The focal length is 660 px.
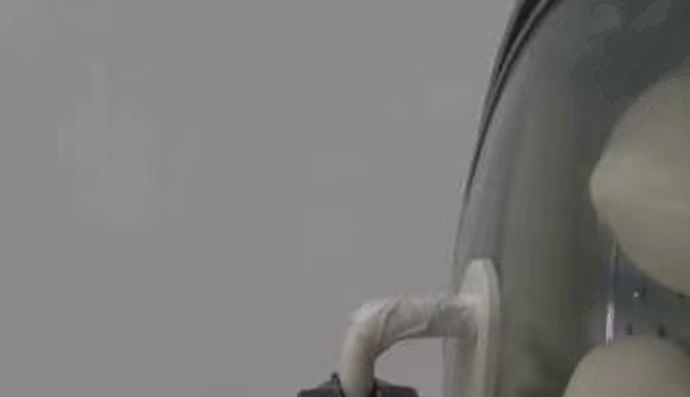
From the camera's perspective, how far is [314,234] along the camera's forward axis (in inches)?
18.70

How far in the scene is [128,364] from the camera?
0.45 m

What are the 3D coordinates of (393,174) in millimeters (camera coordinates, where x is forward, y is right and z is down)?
(485, 35, -17)

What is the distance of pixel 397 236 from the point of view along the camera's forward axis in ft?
1.58

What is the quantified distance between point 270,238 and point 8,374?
208 millimetres

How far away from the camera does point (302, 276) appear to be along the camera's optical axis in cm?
47.0

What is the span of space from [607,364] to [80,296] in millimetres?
349

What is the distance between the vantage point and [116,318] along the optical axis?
455 mm

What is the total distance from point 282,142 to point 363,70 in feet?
0.26

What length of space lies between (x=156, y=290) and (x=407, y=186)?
0.644 ft

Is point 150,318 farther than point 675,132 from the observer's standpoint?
Yes

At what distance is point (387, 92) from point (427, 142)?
0.05 meters

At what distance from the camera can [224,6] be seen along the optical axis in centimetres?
48.9

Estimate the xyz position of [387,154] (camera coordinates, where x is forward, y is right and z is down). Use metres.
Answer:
(0.486, 0.031, -0.031)

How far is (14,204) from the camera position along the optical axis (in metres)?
0.46

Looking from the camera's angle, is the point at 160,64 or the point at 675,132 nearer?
the point at 675,132

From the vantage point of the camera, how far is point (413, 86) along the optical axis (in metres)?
0.49

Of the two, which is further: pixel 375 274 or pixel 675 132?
pixel 375 274

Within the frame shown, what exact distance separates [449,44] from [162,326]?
11.58 inches

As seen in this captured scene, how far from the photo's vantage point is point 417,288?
0.48 m

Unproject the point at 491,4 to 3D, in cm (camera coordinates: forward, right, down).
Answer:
(50.7, 10.9, -14.4)
